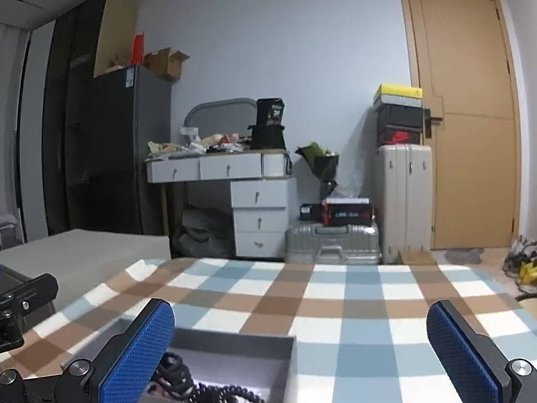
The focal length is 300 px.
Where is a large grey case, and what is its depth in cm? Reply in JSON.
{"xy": [308, 242], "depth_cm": 149.1}
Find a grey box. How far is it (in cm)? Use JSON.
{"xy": [256, 362], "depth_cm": 24.4}
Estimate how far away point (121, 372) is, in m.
0.064
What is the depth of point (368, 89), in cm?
199.8
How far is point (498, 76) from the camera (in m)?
1.828
